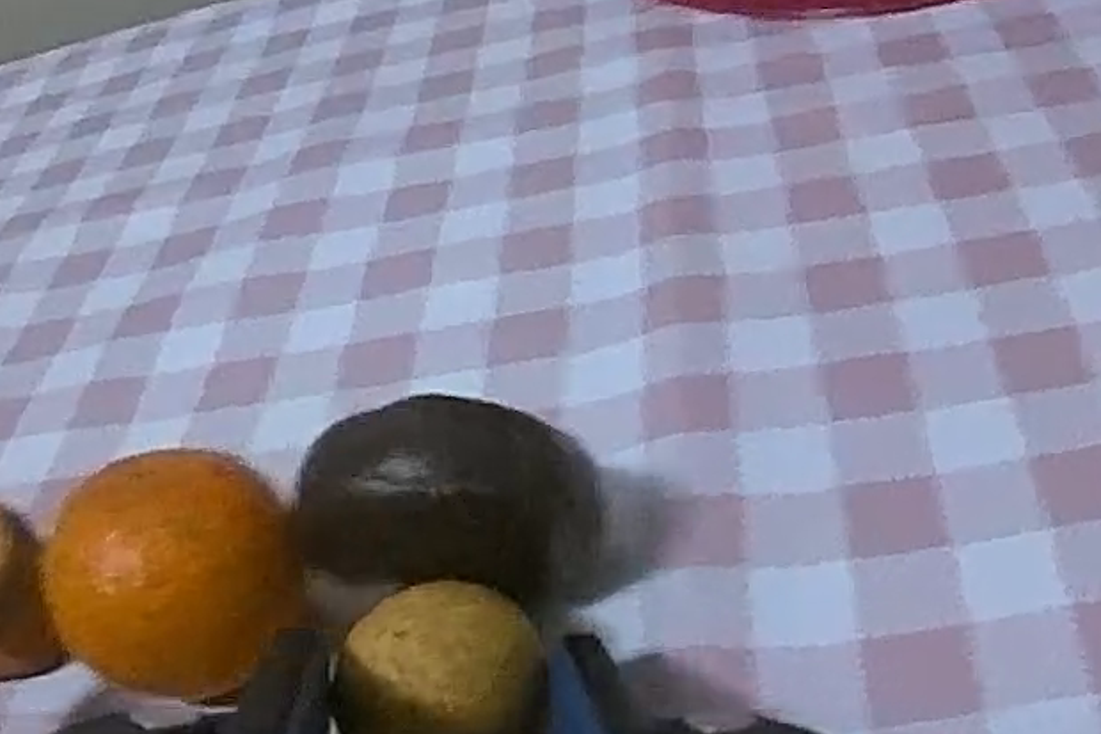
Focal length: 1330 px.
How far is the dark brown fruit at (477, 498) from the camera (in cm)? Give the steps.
Actual span ≈ 4.1 cm
Endpoints: (300, 476), (600, 514)
Apparent span = √((600 − 300)² + (514 − 476)²) = 302 px
Distance = focal length × actual span ÷ apparent span = 1330 × 4.1 ÷ 302 = 18.1 cm
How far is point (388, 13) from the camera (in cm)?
39.7
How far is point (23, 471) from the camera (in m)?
0.255
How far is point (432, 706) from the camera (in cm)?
13.3
